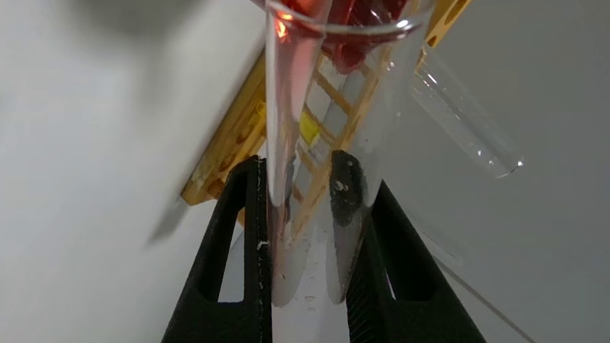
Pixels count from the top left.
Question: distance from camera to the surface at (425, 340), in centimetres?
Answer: Its depth is about 10.9 cm.

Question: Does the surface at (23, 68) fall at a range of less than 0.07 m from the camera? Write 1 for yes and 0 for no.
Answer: 0

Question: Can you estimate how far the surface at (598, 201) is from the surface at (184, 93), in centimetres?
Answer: I get 39.3 cm.

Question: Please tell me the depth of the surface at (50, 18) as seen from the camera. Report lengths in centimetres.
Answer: It's roughly 15.3 cm from the lens.

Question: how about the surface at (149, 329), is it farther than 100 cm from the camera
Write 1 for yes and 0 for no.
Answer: 0

